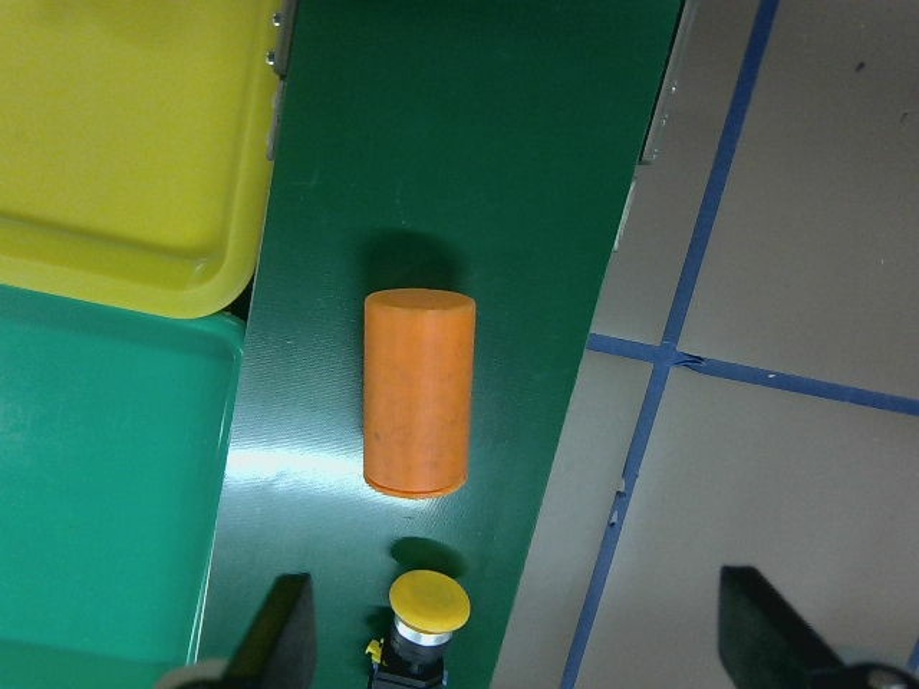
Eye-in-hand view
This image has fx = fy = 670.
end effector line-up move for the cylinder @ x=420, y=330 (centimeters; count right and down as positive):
-2.9, -5.2
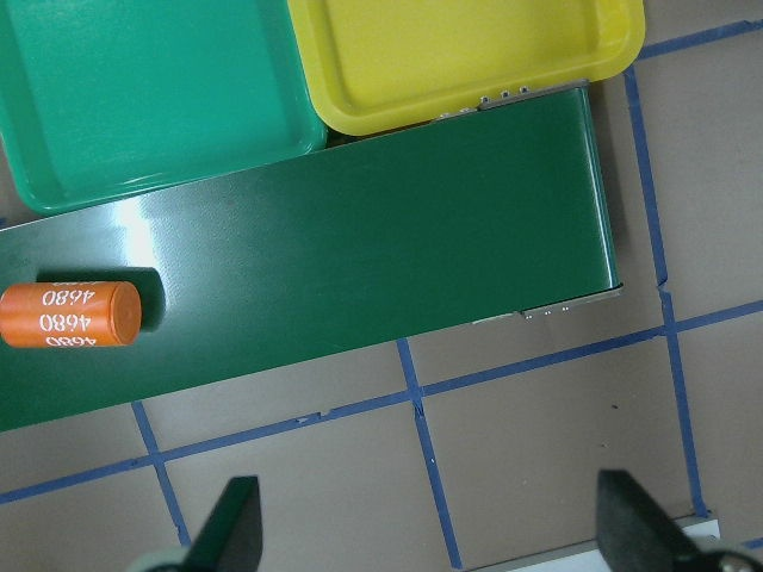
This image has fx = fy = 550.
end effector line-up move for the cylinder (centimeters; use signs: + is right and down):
-25.5, -1.1
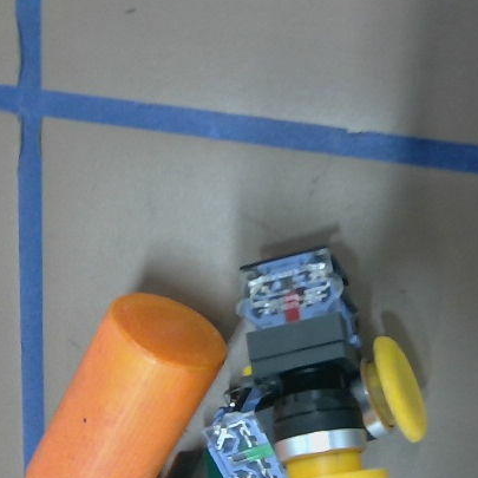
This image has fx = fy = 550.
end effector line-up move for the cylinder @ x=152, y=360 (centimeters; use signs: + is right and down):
-6.8, -2.4
